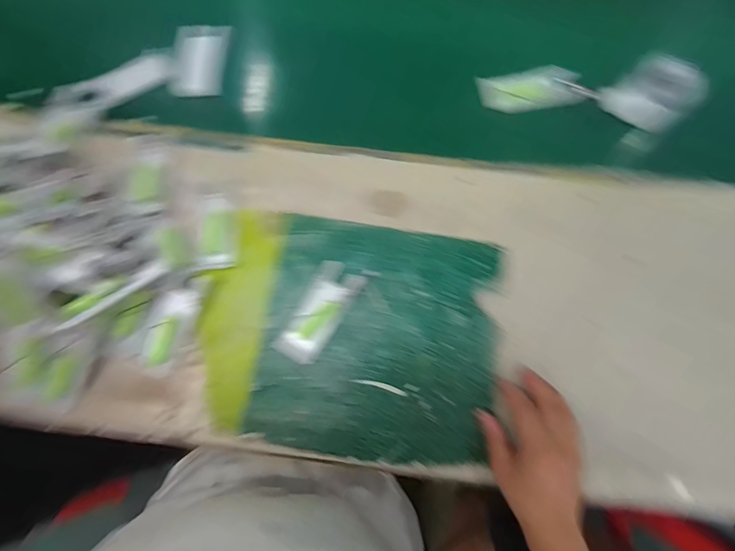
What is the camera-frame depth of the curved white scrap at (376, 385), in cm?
36.0
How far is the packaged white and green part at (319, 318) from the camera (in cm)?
37.4
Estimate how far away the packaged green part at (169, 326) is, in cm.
36.0
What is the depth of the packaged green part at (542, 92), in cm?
43.6
